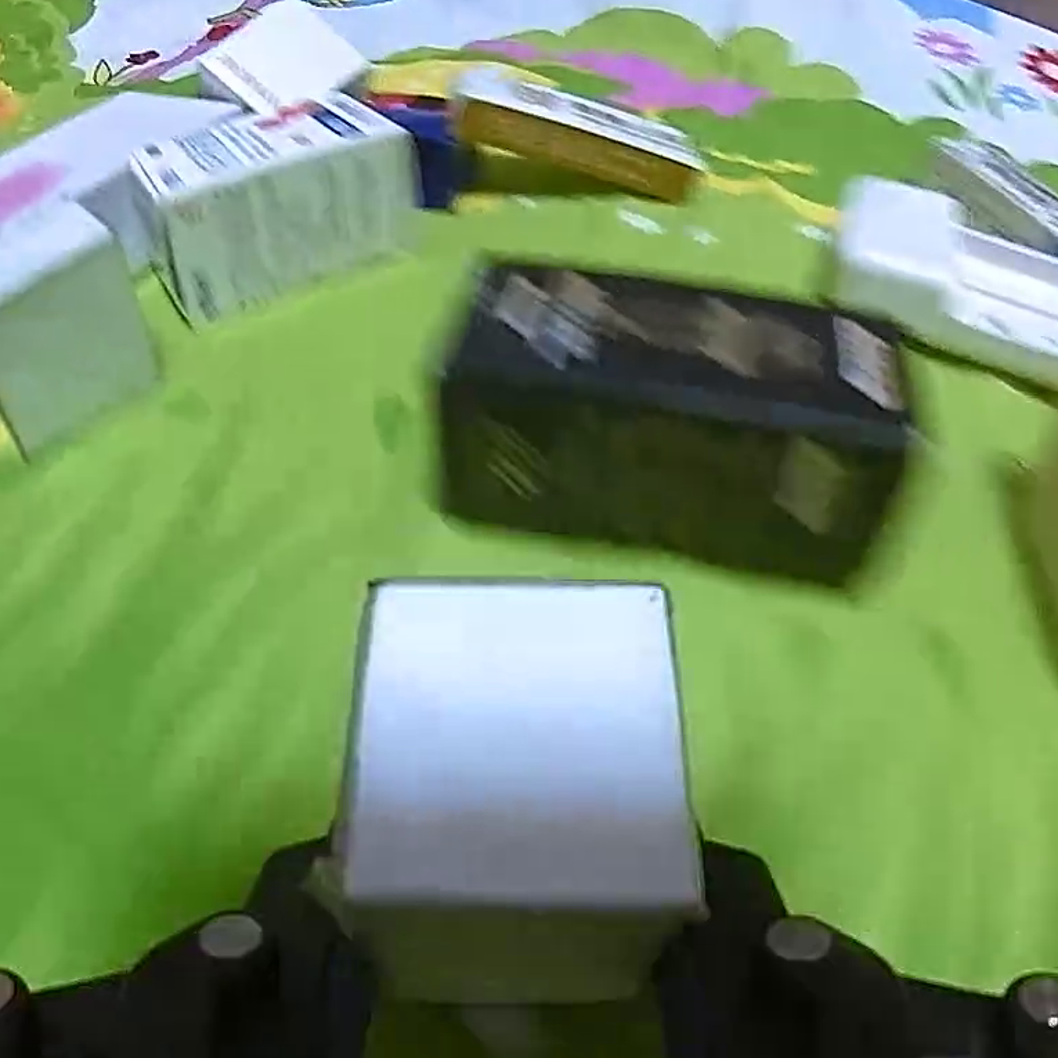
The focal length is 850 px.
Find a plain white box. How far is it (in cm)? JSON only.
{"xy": [520, 744], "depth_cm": 8.5}
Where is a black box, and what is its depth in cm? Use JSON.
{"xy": [674, 441], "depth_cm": 13.5}
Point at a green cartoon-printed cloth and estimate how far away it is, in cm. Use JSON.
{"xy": [176, 744], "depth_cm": 13.3}
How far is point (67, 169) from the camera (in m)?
0.204
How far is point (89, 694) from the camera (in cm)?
13.8
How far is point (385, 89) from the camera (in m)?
0.319
